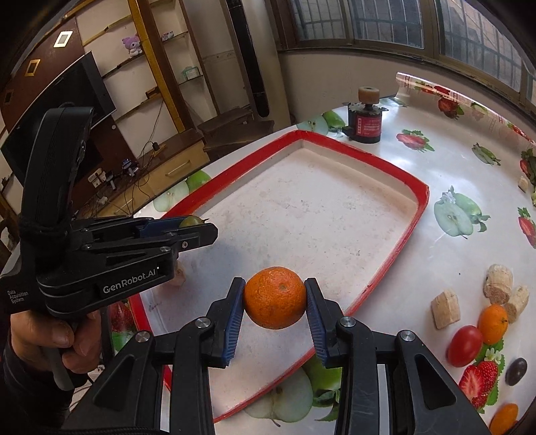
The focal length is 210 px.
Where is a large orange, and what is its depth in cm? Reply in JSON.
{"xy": [274, 293], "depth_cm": 10.4}
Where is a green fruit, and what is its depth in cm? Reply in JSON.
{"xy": [196, 180], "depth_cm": 27.1}
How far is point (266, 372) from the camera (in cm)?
12.9
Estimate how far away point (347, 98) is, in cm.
130.6
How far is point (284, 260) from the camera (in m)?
0.185
